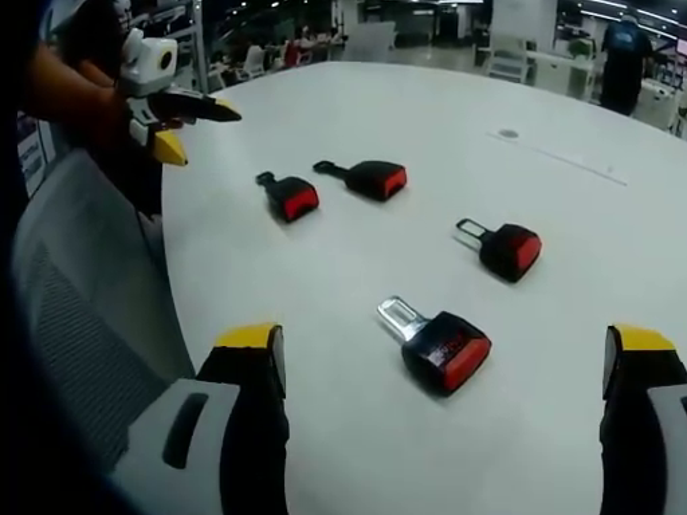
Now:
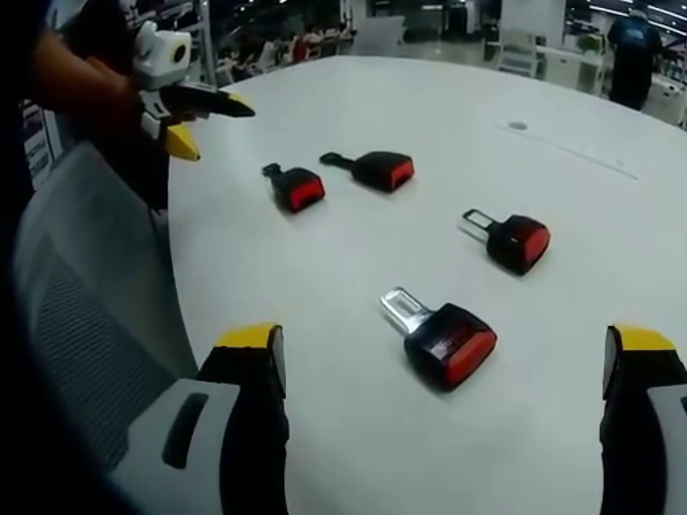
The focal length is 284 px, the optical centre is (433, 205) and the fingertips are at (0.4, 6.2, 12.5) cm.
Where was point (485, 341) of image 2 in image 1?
[480, 348]
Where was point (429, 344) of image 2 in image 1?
[426, 352]
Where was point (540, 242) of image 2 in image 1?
[531, 250]
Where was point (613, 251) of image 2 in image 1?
[604, 257]
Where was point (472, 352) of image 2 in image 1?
[468, 358]
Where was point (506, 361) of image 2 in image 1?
[501, 367]
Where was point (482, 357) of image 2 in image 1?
[477, 363]
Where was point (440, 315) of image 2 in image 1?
[436, 323]
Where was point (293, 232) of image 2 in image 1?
[288, 241]
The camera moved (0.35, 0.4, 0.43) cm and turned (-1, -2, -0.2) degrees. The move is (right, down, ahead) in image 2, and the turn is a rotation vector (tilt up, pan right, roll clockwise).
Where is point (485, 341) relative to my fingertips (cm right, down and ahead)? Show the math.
Match in image 1: (480, 348)
Lens distortion: too large to triangulate
Depth ≈ 16.8 cm
Right of the camera ≈ 3.4 cm
Down from the camera ≈ 8.9 cm
From the fingertips = (right, down, depth) - fingertips = (3.4, 8.9, 16.8) - (0.4, 6.2, 12.5) = (3.0, 2.7, 4.3) cm
Would closing now pinch that exact spot? no
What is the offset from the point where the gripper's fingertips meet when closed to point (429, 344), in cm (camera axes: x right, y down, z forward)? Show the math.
Match in image 1: (426, 352)
Lens distortion: too large to triangulate
Depth ≈ 16.1 cm
Right of the camera ≈ -0.3 cm
Down from the camera ≈ 8.7 cm
From the fingertips = (right, down, depth) - fingertips = (-0.3, 8.7, 16.1) - (0.4, 6.2, 12.5) = (-0.7, 2.5, 3.6) cm
Would closing now pinch that exact spot? no
